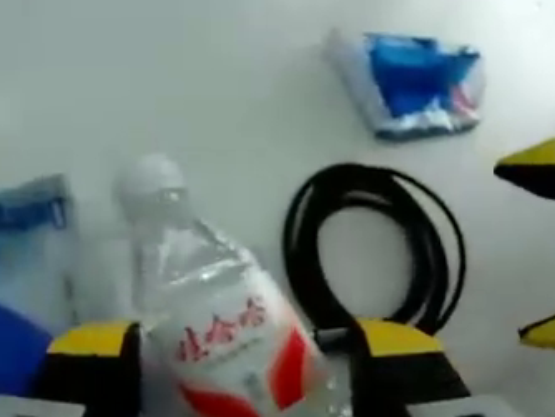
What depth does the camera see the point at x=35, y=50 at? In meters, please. About 0.19 meters
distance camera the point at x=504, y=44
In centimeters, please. About 41 centimeters
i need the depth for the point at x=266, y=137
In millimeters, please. About 215 millimeters
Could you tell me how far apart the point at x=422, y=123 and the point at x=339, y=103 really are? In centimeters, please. About 7 centimeters
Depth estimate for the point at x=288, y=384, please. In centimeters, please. About 11 centimeters
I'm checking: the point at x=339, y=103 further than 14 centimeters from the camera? Yes
